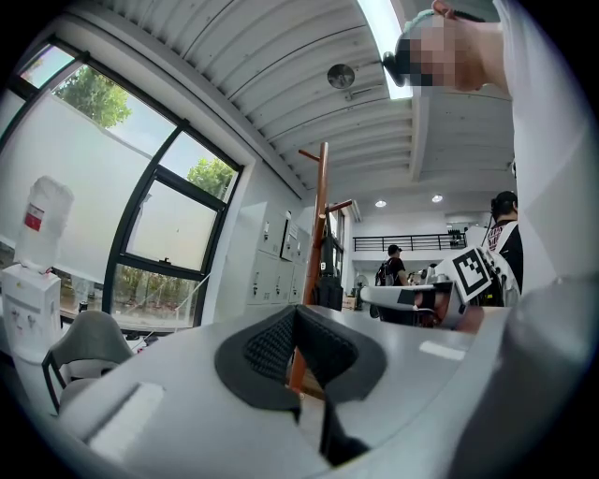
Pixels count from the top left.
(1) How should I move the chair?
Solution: Grip its backrest and lift it gently
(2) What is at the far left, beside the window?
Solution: A water dispenser with a bottle on top
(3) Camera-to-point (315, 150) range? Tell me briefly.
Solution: Maybe 1.8 m.
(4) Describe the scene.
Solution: This is a fisheye view of a bright indoor space with a corrugated white ceiling and large black-framed windows on the left. A water dispenser, a chair, pale lockers and a wooden stand can be seen. Several people are on the right, and there is a black-and-white square marker near one of them.
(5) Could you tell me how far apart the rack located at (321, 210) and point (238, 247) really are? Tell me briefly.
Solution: Approximately 1.1 m.
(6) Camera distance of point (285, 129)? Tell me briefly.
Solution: 1.5 m from the camera.
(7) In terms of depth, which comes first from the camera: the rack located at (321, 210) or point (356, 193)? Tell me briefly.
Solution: The rack located at (321, 210) is in front.
